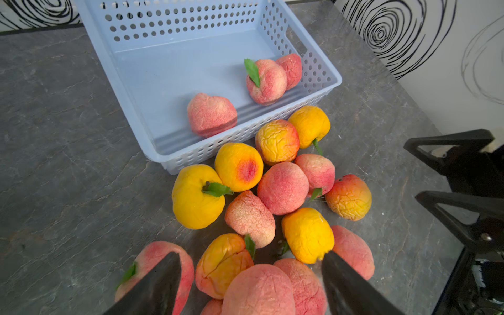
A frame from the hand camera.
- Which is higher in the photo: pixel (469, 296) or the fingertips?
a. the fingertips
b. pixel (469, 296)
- a. the fingertips
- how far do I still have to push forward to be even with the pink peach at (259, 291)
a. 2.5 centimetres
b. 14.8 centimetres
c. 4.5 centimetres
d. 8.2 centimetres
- a. 2.5 centimetres
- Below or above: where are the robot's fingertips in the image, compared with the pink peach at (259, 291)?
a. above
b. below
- a. above
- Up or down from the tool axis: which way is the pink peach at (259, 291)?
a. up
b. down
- b. down
